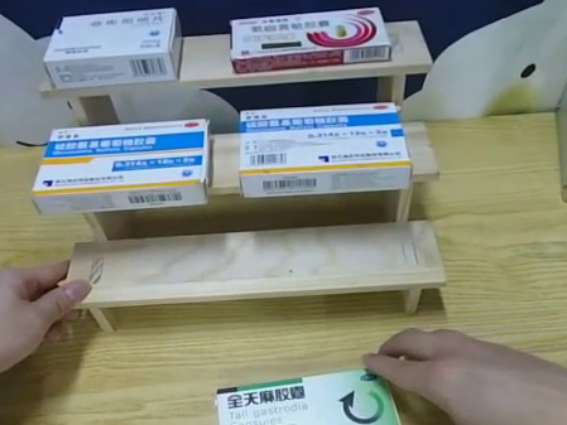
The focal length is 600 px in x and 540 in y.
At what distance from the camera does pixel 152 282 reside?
1.537ft

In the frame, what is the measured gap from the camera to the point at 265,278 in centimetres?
46.7

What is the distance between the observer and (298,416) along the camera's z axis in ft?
1.361

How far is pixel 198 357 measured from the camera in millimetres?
476

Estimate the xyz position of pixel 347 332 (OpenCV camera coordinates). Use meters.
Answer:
(0.052, 0.107, 0.480)

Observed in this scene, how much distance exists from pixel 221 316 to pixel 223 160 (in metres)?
0.142

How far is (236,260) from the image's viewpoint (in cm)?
48.1

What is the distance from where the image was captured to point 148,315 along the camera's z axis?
501mm

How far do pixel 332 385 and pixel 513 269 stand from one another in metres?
0.204

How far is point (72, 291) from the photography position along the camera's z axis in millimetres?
457

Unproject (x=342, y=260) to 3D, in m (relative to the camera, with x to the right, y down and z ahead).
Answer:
(0.046, 0.042, 0.473)

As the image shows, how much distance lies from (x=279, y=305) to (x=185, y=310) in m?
0.079

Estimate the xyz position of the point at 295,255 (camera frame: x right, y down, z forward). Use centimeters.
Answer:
(1.0, 3.8, 48.1)

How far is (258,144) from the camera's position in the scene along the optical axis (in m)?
0.447

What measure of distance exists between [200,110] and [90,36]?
0.194 metres

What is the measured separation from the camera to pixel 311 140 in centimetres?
45.0
